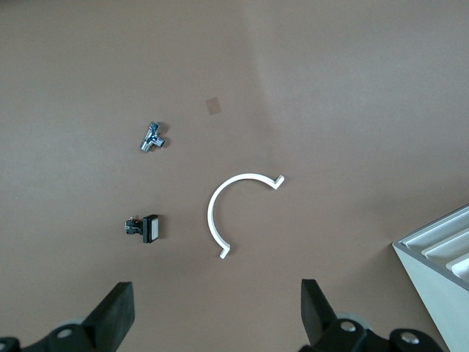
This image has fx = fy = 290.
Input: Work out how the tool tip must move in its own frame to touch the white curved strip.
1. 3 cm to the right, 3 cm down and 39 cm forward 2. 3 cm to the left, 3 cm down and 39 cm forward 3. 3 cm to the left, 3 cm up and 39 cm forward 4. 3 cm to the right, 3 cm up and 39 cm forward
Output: 4
